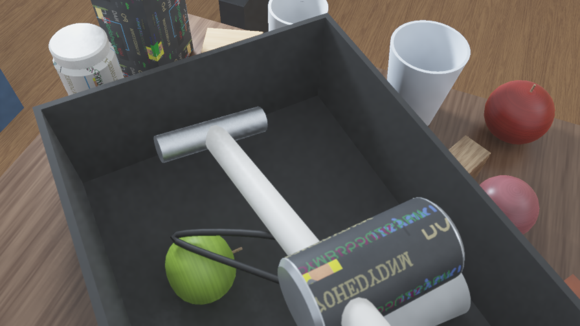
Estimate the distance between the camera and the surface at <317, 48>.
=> 548 mm.
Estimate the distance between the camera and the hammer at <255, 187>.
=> 411 mm.
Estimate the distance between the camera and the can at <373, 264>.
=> 328 mm.
